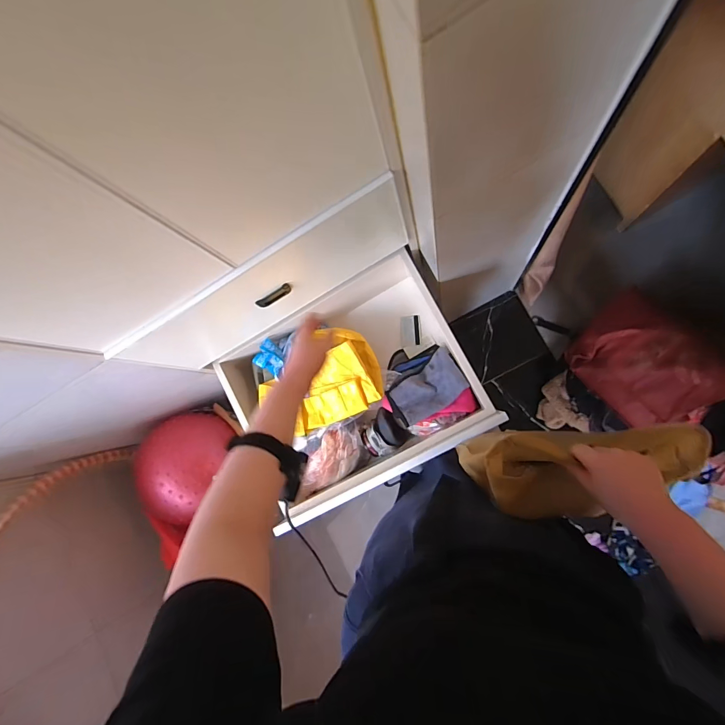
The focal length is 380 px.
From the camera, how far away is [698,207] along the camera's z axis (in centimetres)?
115.5

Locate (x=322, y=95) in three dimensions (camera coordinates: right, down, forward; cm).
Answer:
(-5.3, -36.8, 55.6)

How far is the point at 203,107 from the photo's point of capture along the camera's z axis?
0.51 metres

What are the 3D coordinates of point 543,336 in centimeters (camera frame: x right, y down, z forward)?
(68.9, -8.9, 140.3)

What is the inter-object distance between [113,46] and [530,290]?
1.26 meters

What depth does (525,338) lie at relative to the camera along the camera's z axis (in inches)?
55.57

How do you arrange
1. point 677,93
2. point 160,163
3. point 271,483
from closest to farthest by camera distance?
point 271,483 → point 160,163 → point 677,93

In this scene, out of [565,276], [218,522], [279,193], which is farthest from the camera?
[565,276]

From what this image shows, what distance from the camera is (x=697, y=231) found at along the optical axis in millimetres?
1164

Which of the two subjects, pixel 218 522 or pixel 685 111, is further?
pixel 685 111

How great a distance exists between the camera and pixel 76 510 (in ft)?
3.70

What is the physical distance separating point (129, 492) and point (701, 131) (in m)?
1.91

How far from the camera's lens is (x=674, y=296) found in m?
1.26

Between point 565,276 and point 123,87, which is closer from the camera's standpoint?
point 123,87

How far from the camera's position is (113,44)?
429 millimetres

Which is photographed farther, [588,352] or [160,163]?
[588,352]

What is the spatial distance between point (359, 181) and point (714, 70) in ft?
2.88

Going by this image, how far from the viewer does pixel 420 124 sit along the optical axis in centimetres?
57.0

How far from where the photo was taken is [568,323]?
63.34 inches

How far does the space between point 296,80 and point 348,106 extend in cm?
7.6

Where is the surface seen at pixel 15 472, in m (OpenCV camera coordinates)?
(-1.026, 0.336, 1.136)

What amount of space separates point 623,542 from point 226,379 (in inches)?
36.21

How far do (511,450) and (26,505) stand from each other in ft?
4.07
